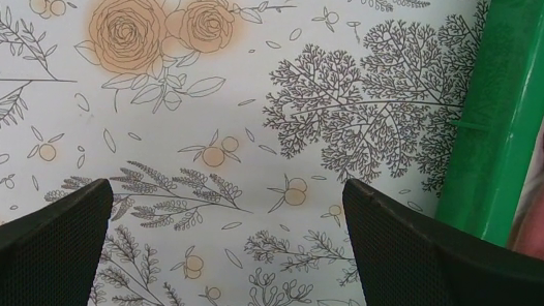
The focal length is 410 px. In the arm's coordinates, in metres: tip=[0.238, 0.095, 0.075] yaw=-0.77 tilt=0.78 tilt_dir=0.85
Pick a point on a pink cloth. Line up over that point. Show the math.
Pink cloth: at (538, 236)
Going straight down, the gripper lands at: (234, 161)
Offset right in the image ≈ 0.125 m
Offset up in the image ≈ -0.022 m
Image right, in the arm's axes = (cos(yaw), sin(yaw)) = (cos(-0.77), sin(-0.77)) = (0.718, -0.696)
Image up, in the arm's axes = (-sin(yaw), cos(yaw)) = (0.696, 0.718)
Move = offset right × image right + offset up × image up = 0.125 × (0.718, -0.696) + (-0.022) × (0.696, 0.718) = (0.074, -0.103) m
Target = tip + move = (0.238, 0.095) + (0.074, -0.103) = (0.312, -0.008) m
Distance to move = √(0.074² + (-0.103)²) = 0.127 m
Lined up before moving (within 0.02 m)? 0.127 ≥ 0.02, so no
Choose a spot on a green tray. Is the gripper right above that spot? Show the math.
Green tray: at (517, 59)
Going straight down, the gripper lands at: (234, 161)
Offset right in the image ≈ 0.106 m
Offset up in the image ≈ 0.047 m
Image right, in the arm's axes = (cos(yaw), sin(yaw)) = (cos(-0.77), sin(-0.77)) = (0.718, -0.696)
Image up, in the arm's axes = (-sin(yaw), cos(yaw)) = (0.696, 0.718)
Move = offset right × image right + offset up × image up = 0.106 × (0.718, -0.696) + 0.047 × (0.696, 0.718) = (0.109, -0.040) m
Target = tip + move = (0.238, 0.095) + (0.109, -0.040) = (0.347, 0.055) m
Distance to move = √(0.109² + (-0.040)²) = 0.116 m
Lined up (within 0.02 m)? 0.116 ≥ 0.02, so no
